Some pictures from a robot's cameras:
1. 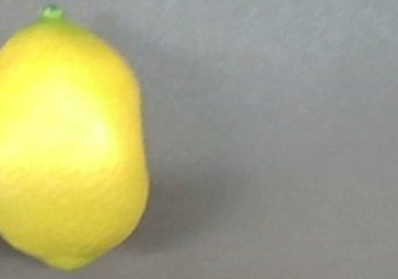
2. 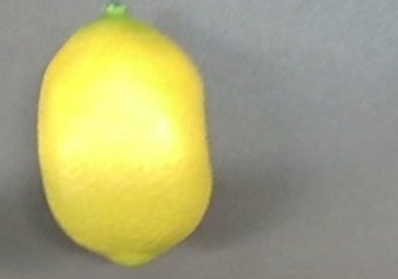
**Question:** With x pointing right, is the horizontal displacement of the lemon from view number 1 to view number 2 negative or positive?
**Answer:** positive

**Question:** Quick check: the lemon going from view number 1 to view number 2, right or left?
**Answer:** right

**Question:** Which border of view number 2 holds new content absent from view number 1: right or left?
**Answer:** left

